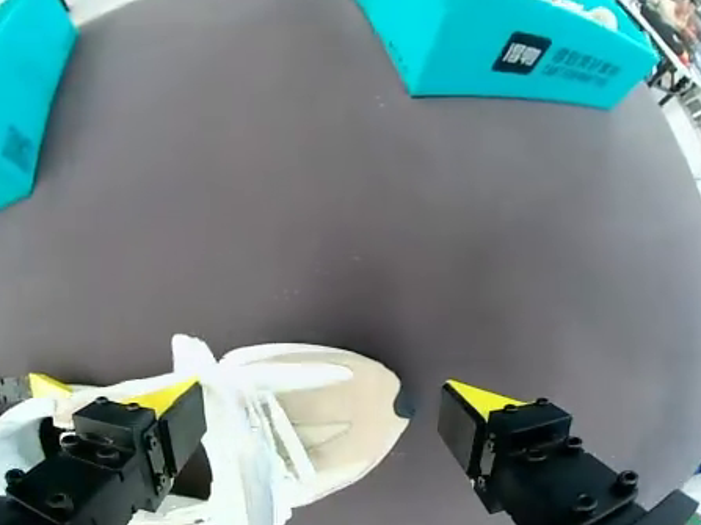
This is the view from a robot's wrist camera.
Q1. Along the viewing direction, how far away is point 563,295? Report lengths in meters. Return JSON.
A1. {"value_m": 0.262}

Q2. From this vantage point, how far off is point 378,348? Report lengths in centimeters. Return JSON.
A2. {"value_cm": 23.2}

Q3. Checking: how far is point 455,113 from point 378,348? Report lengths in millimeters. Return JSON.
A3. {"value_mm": 233}

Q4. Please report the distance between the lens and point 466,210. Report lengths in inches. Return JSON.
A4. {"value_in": 10.5}

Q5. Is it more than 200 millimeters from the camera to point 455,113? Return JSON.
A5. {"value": true}

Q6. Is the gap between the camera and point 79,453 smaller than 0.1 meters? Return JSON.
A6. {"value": true}

